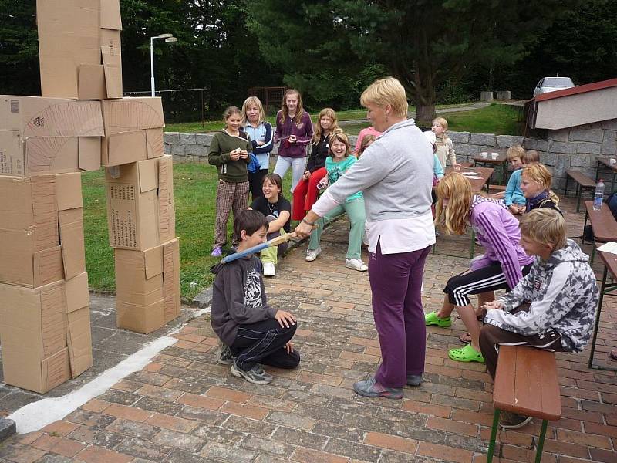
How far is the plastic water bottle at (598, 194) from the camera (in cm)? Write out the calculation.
Edge pixels: (601, 179), (596, 210)
Physical size ≈ 36.7 cm
Size in pixels = √((601 − 596)² + (210 − 179)²) = 31 px
Focal length ≈ 550 px
Distance = focal length × physical size ÷ size in pixels = 550 × 36.7 ÷ 31 = 651.1 cm
